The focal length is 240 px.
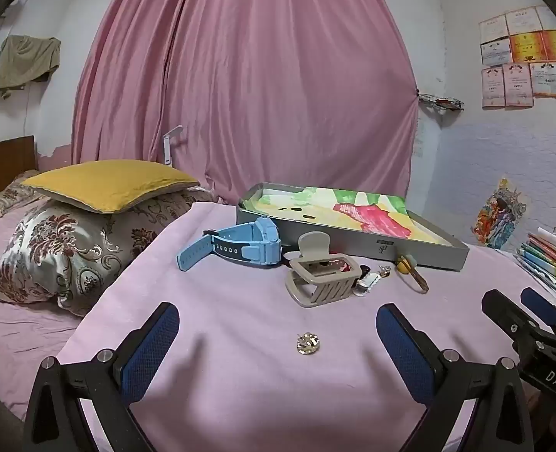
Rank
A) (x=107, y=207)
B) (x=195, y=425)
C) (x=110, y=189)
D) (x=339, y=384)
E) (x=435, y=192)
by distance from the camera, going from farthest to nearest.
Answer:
1. (x=435, y=192)
2. (x=110, y=189)
3. (x=107, y=207)
4. (x=339, y=384)
5. (x=195, y=425)

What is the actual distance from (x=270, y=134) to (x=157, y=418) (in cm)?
139.2

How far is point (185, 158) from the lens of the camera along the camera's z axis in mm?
1381

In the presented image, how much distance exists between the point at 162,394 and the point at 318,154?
137.7cm

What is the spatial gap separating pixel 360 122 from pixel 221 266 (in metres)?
1.345

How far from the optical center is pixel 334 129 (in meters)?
1.277

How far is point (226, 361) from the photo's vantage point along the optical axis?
12.0 centimetres

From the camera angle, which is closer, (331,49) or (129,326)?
(129,326)

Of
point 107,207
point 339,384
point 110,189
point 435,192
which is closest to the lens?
point 339,384

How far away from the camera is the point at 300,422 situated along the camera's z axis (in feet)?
0.286

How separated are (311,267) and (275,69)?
1.350 meters

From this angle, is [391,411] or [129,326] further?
[129,326]

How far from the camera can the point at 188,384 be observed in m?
0.099

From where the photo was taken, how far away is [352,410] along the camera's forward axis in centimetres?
9.5

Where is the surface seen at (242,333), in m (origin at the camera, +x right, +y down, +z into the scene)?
(-0.024, 0.071, 0.143)

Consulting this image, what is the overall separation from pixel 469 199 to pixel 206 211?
1.387m

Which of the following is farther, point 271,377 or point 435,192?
point 435,192

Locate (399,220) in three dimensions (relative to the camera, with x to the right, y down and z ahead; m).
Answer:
(0.261, -0.014, 0.465)

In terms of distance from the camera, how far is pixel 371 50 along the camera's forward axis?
3.588 ft

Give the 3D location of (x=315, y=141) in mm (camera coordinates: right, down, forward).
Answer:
(217, -492, 1305)

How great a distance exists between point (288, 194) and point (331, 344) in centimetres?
38.6

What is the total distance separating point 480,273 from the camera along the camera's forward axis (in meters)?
0.294

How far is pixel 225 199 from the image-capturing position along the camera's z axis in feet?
4.691
